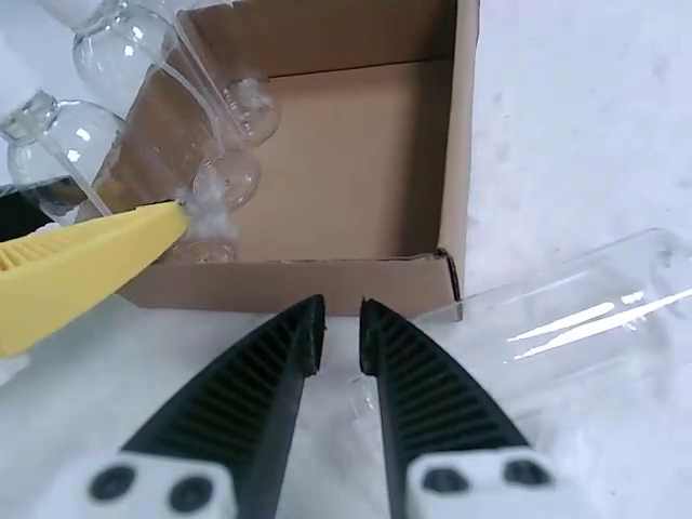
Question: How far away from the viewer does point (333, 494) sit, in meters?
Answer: 0.177m

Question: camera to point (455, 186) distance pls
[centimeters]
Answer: 17.3cm

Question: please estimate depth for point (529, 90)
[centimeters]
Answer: 26.2cm

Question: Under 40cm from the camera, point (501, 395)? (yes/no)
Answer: yes

